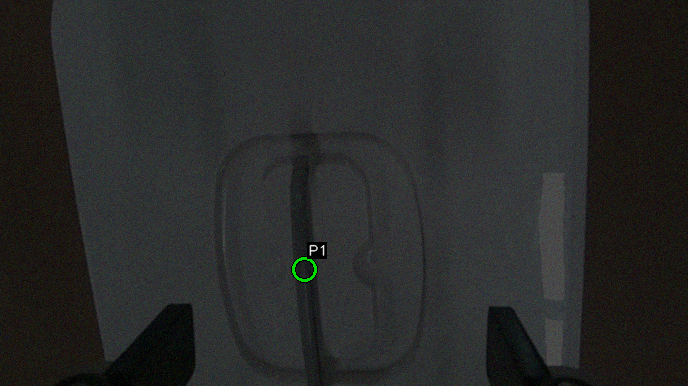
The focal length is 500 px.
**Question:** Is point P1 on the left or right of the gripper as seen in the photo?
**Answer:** Left

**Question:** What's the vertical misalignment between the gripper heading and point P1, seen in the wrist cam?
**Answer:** Up 0.004 m

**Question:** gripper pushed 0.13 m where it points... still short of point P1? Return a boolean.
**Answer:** False

